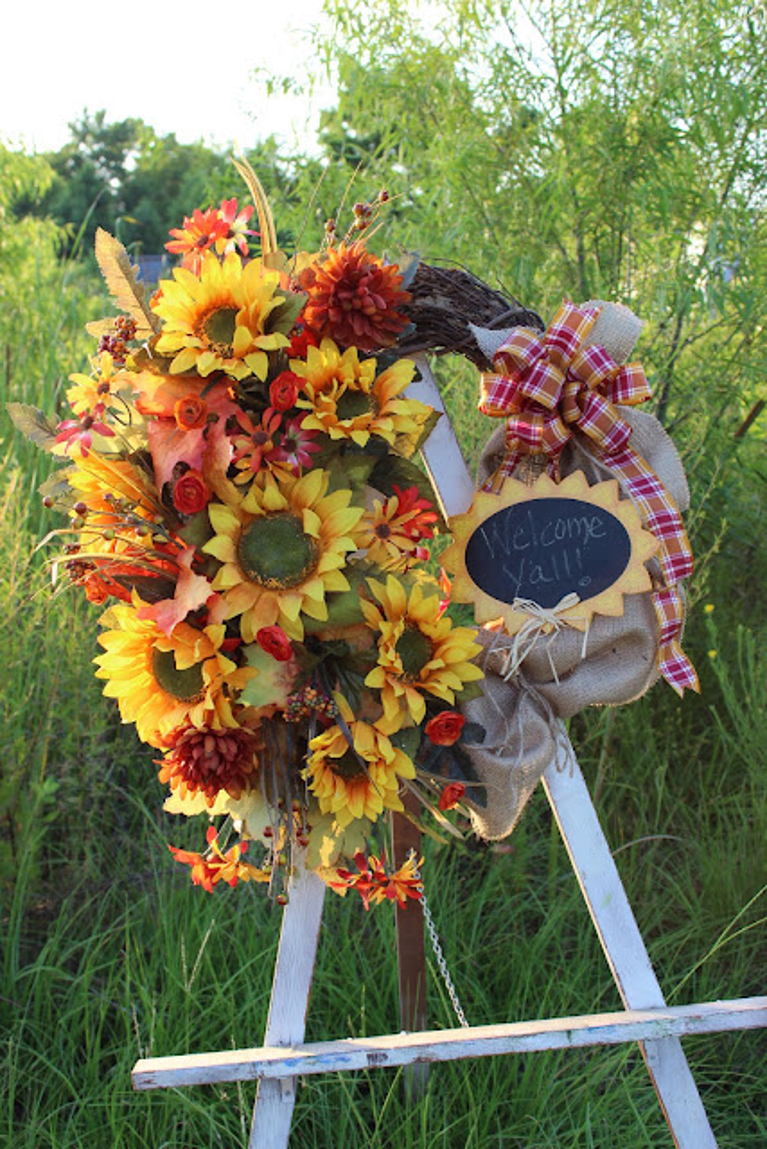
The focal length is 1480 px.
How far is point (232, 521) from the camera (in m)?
1.223
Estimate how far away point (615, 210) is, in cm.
203.5
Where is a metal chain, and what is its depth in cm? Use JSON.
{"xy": [440, 956], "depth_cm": 138.9}
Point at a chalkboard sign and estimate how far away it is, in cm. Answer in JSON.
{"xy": [548, 550], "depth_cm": 134.6}
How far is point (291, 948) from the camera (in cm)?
137.5
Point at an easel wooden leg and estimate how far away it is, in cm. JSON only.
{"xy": [410, 948], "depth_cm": 158.7}
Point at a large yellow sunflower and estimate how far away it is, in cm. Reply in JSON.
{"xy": [282, 552], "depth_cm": 122.3}
